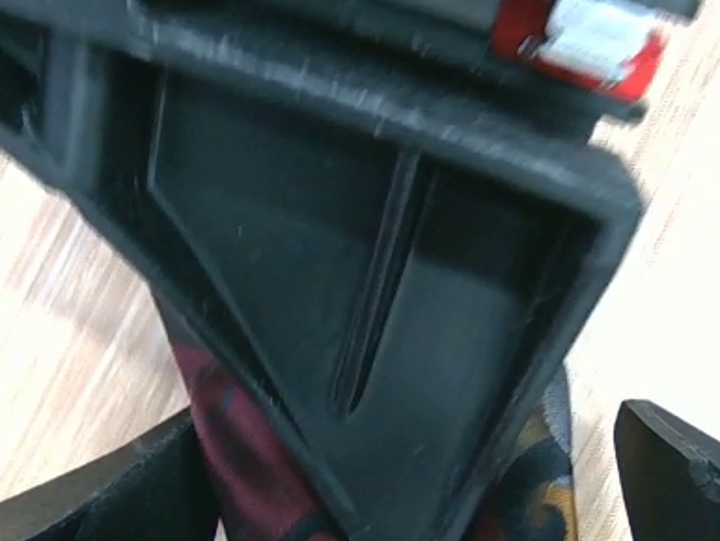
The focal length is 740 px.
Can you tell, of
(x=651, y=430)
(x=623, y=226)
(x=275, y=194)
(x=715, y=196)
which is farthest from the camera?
(x=715, y=196)

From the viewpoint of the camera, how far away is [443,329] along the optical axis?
0.094 m

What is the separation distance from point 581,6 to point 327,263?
4.4cm

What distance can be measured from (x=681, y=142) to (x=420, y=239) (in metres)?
0.105

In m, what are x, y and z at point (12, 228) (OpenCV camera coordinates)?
(-0.083, -0.010, 0.187)

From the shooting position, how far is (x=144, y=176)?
96 mm

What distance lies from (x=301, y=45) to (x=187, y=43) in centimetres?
1.2

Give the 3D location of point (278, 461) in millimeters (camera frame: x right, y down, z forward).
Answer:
(-13, 32, 122)

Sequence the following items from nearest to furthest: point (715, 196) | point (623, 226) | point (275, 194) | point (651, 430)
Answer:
point (623, 226)
point (275, 194)
point (651, 430)
point (715, 196)

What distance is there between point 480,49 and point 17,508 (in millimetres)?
77

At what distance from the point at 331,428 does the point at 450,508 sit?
2.2cm

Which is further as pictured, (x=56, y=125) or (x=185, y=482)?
(x=185, y=482)

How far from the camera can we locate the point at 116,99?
0.086 m

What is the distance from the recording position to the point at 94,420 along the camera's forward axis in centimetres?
17.8

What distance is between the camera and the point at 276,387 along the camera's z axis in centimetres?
10.5

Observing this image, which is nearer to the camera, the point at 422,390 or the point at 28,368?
the point at 422,390

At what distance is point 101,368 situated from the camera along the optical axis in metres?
0.179

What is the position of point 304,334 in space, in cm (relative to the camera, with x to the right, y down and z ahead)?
(-0.7, 0.9, 10.0)

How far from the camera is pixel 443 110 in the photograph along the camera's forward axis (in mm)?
75

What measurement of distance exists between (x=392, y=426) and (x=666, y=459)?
4.6 centimetres

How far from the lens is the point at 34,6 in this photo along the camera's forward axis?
0.249 feet

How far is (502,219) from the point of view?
8.6 cm
